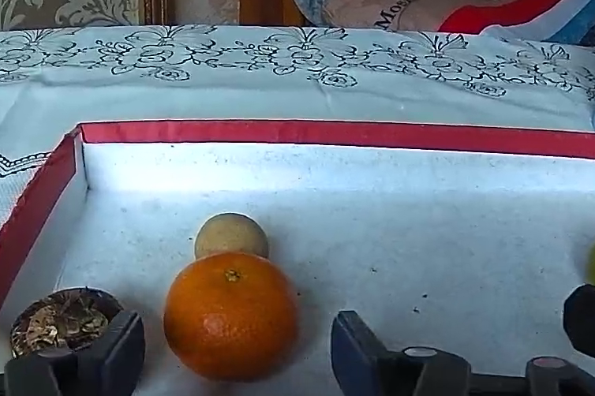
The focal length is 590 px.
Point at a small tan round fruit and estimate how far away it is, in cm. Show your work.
Pixel: (228, 232)
Opposite edges: (197, 236), (265, 234)
Apparent size = √((265 - 197)² + (236 - 234)²) = 68 px
Physical size ≈ 2.5 cm
Distance = focal length × physical size / apparent size = 590 × 2.5 / 68 = 21.7 cm
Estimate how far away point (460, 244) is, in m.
0.247
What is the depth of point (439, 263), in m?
0.237
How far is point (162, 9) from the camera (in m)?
1.008
